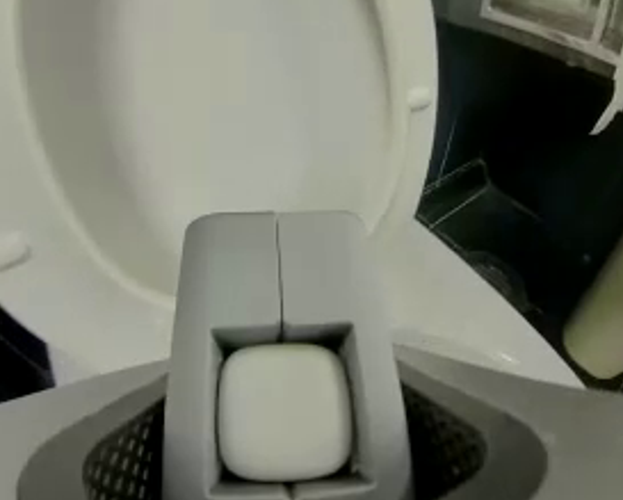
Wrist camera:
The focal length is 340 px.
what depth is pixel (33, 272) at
Estimated at 15.7 cm.
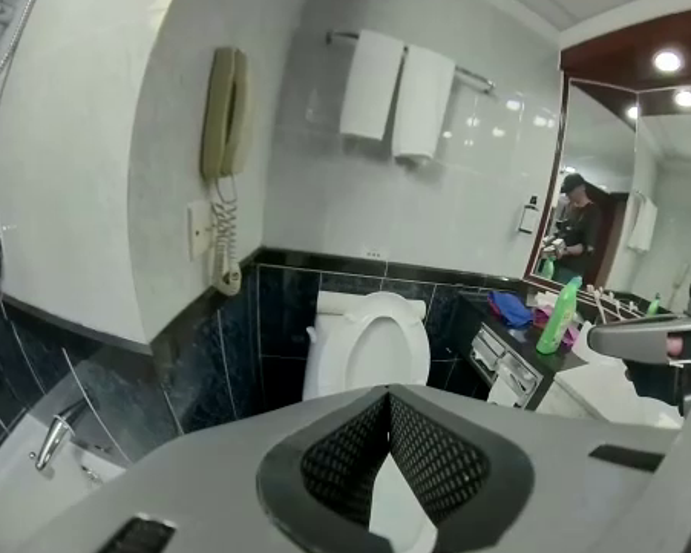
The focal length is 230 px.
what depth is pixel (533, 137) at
Estimated at 69.5 cm.
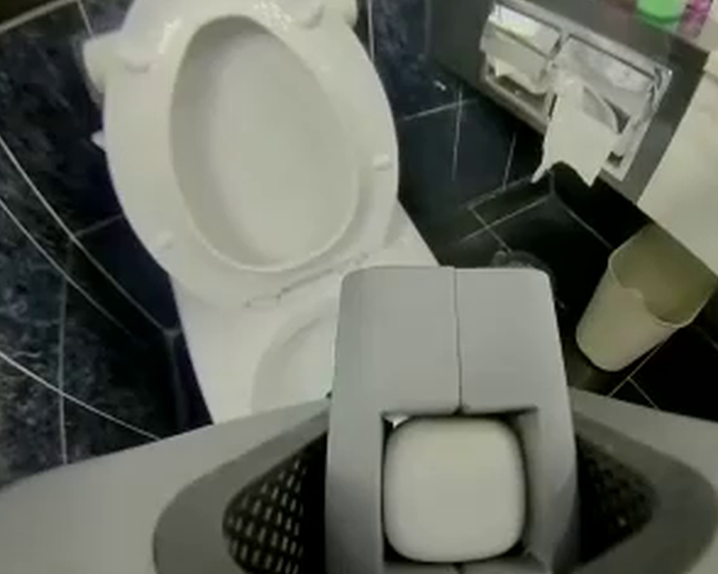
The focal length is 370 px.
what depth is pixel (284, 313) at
Estimated at 59.0 cm.
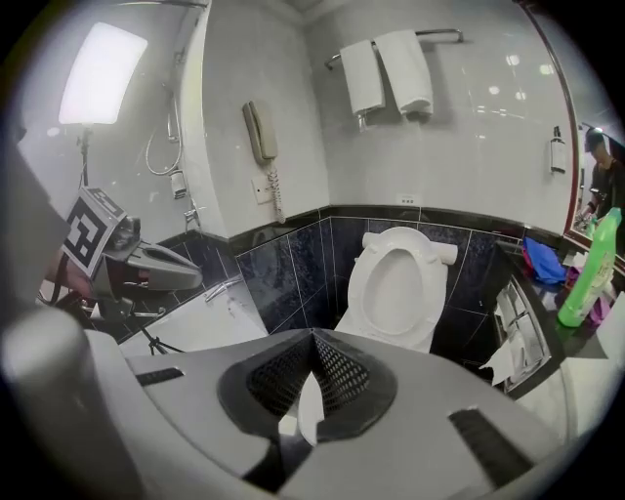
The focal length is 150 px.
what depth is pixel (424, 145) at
Estimated at 41.4 cm.
